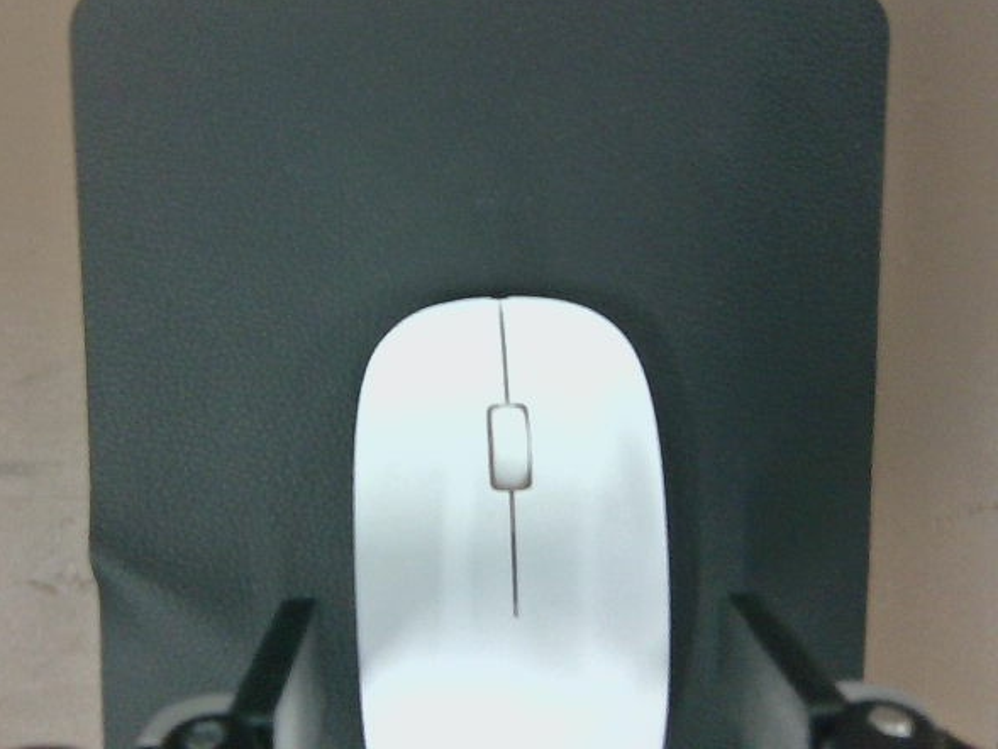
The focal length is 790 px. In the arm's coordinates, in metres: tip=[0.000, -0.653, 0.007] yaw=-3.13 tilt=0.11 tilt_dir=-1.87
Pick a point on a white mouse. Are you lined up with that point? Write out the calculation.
White mouse: pixel (510, 529)
Going straight down, the gripper lands at: (517, 626)
Gap right in the image ≈ -0.003 m
Gap up in the image ≈ 0.023 m
Image right, in the arm's axes = (cos(yaw), sin(yaw)) = (cos(-3.13), sin(-3.13)) = (-1.000, -0.012)
Image up, in the arm's axes = (-sin(yaw), cos(yaw)) = (0.012, -1.000)
Move = gap right × image right + gap up × image up = -0.003 × (-1.000, -0.012) + 0.023 × (0.012, -1.000) = (0.003, -0.023) m
New position = tip + move = (0.000, -0.653) + (0.003, -0.023) = (0.003, -0.676) m
Length of the move = √(0.003² + (-0.023)²) = 0.023 m
Lined up (within 0.02 m)? 0.023 ≥ 0.02, so no
